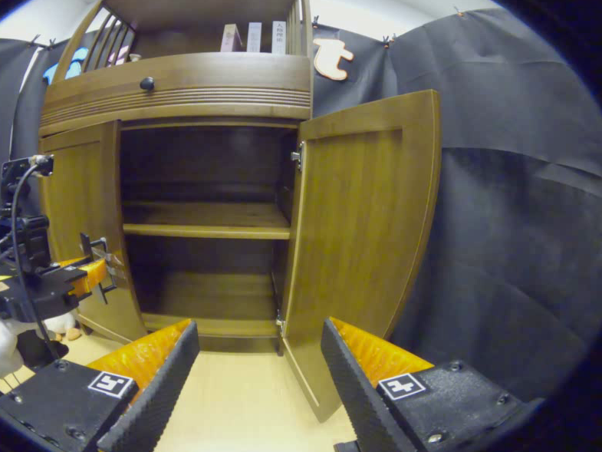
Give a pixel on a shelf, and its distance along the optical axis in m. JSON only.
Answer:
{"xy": [205, 219], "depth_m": 0.474}

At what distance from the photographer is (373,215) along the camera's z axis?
0.227m

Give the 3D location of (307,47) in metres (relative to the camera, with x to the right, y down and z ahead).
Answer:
(0.031, -0.379, 0.346)

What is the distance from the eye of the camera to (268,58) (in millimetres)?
333

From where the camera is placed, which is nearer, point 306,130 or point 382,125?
point 382,125

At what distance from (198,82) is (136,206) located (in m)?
0.411

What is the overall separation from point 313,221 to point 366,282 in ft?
0.482

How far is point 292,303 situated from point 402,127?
15.25 inches

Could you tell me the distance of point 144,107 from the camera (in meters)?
0.302

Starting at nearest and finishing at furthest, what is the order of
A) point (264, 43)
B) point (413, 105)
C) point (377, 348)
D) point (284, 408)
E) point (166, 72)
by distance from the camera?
point (377, 348)
point (413, 105)
point (166, 72)
point (284, 408)
point (264, 43)

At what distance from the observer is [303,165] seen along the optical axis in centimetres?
37.1

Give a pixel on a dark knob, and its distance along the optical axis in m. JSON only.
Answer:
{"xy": [146, 84], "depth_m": 0.282}

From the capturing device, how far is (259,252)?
0.820 metres

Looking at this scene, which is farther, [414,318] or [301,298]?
[414,318]

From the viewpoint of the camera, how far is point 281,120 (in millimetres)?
369

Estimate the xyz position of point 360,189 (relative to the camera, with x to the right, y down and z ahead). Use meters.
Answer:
(0.062, -0.042, 0.246)

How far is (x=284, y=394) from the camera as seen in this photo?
1.422 ft

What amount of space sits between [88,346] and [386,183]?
31.32 inches

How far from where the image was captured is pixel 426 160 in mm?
159
